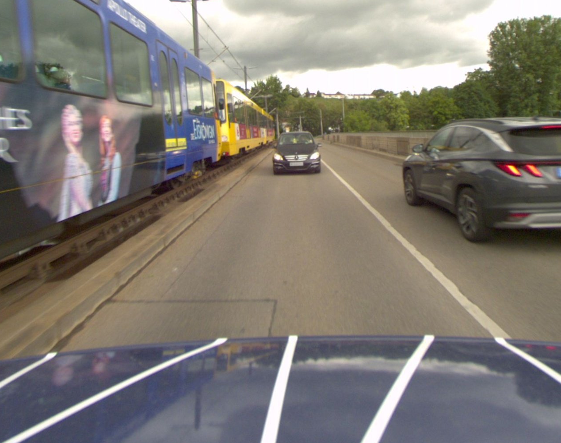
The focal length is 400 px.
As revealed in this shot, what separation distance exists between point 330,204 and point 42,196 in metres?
6.10

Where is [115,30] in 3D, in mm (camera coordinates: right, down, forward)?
(-2353, -2683, 5339)

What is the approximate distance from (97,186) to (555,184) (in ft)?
16.3

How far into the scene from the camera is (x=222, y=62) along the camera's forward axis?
2208cm

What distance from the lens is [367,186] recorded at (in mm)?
11380

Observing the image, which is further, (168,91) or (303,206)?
(303,206)

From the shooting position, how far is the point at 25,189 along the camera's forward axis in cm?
365

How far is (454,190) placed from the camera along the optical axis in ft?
18.2

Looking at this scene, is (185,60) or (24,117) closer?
(24,117)

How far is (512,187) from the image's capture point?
13.5ft

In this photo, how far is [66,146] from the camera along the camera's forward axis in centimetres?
428

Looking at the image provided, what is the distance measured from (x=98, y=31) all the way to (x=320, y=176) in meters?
10.1

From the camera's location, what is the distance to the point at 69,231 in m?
4.50

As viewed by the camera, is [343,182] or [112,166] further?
[343,182]

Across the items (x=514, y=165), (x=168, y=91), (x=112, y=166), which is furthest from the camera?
(x=168, y=91)

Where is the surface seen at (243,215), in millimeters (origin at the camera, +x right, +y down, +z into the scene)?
(-741, -170, 8387)

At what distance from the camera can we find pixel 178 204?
9.47m

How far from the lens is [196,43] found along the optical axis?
21.8 meters

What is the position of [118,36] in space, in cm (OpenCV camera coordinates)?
(-234, -264, 544)

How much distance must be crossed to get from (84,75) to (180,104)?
259cm

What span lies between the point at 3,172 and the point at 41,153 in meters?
0.54

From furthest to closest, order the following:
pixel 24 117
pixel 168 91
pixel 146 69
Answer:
pixel 168 91, pixel 146 69, pixel 24 117

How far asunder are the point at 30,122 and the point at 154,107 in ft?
11.0
